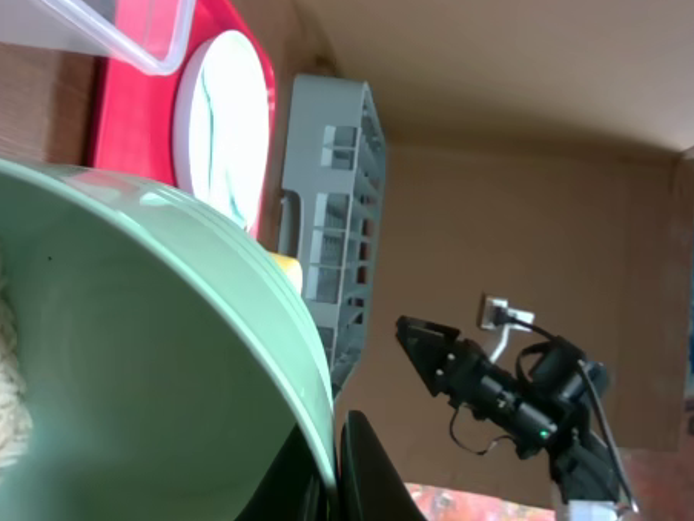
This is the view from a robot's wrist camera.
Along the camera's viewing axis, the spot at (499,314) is 55 cm out.
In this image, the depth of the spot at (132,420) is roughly 13 cm.
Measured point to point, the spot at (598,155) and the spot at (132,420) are 100 cm apart.
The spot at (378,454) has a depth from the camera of 7 cm.
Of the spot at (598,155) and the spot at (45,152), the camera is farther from the spot at (598,155).
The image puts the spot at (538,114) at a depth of 84 cm.
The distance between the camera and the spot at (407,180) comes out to 101 cm.
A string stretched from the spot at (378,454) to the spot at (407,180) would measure 96 cm.
